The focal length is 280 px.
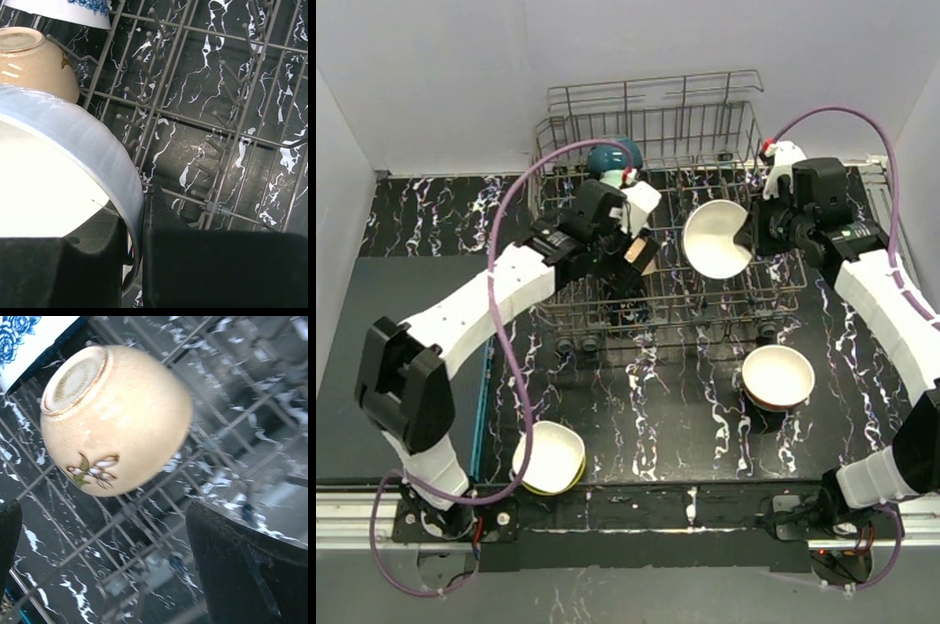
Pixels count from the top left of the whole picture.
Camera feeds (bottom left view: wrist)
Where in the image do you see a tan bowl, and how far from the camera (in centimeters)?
(116, 422), 16.7 centimeters

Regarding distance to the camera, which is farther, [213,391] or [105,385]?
[213,391]

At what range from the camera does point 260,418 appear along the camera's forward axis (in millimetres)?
302

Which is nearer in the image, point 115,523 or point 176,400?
point 176,400

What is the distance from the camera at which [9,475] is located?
319 mm

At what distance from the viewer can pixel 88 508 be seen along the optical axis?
31.8 centimetres

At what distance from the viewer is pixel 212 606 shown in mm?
118

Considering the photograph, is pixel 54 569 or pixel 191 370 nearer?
pixel 191 370

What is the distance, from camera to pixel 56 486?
31.8 cm

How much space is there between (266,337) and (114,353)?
0.617 ft

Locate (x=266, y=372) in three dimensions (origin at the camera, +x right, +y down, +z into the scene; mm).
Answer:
(110, -97, 298)

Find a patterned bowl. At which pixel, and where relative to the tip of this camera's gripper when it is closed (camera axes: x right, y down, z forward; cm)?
[16, 341], offset (-6.9, -11.0, 3.7)

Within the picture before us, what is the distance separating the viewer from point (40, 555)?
1.069 feet

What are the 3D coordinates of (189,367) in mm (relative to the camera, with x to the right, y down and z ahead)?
(36, -108, 301)

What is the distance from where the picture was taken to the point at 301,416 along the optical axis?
300 mm

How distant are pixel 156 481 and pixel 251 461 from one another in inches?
3.89

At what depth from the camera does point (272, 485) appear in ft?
1.01

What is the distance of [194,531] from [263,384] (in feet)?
0.71

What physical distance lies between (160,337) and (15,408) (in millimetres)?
185
